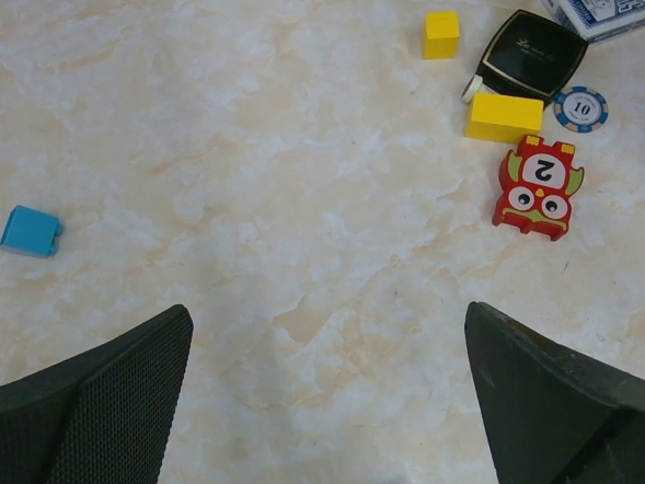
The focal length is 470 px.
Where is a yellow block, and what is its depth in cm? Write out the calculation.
Location: (503, 116)
Endpoints: (469, 114), (541, 123)
Span in pixels = sqrt((541 - 469)^2 + (123 - 114)^2) = 73 px
True span ≈ 5.1 cm
Distance = focal length * true span / span in pixels = 470 * 5.1 / 73 = 32.8 cm
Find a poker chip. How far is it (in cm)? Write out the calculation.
Location: (582, 110)
Endpoints: (556, 120), (605, 99)
Span in pixels = sqrt((605 - 556)^2 + (120 - 99)^2) = 53 px
True span ≈ 4.2 cm
Distance = focal length * true span / span in pixels = 470 * 4.2 / 53 = 37.2 cm
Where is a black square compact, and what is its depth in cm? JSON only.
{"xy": [531, 54], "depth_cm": 36.1}
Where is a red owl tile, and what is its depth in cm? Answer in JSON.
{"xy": [539, 187], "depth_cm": 33.3}
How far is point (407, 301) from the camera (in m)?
0.335
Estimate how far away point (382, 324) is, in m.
0.332
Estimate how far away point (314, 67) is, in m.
0.395
